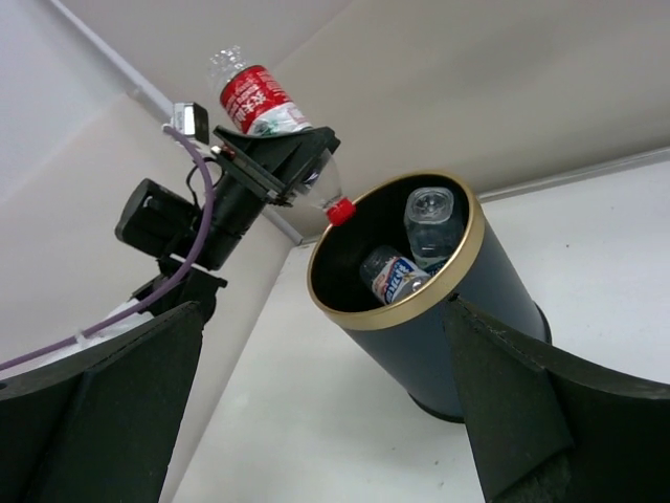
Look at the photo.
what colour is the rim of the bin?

the rim is a gold colour.

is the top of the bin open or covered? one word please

open

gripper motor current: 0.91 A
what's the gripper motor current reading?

0.91 A

Depth estimate for the blue-white label at (395,276), please. Roughly is fine.

50 centimetres

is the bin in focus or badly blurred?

the bin looks reasonably sharp, with no bad blur.

